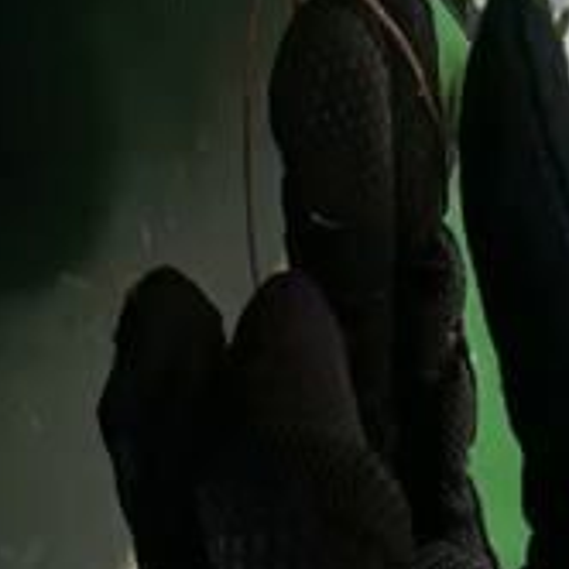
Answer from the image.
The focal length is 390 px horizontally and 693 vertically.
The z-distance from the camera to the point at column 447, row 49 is 1247 mm.
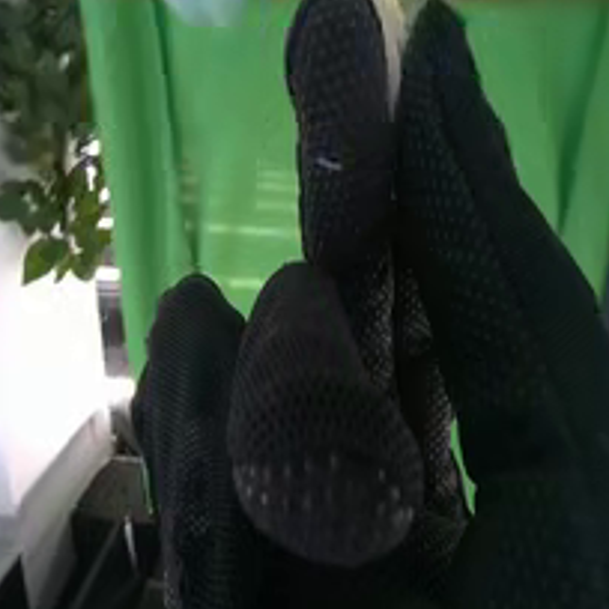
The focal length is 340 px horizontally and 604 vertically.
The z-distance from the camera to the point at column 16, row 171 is 2390 mm.
